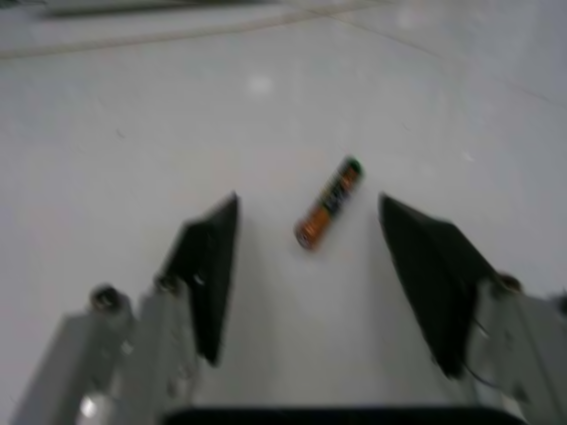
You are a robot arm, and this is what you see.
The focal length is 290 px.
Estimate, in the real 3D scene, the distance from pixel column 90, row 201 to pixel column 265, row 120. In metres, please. 0.094 m.
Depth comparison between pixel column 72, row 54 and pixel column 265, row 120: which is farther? Pixel column 72, row 54.
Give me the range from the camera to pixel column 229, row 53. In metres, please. 0.212 m.
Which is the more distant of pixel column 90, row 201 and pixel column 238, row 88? Pixel column 238, row 88.
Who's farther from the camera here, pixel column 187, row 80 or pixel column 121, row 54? Pixel column 121, row 54.
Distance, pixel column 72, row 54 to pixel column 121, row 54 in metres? 0.047 m.
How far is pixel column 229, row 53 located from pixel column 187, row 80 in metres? 0.037 m.
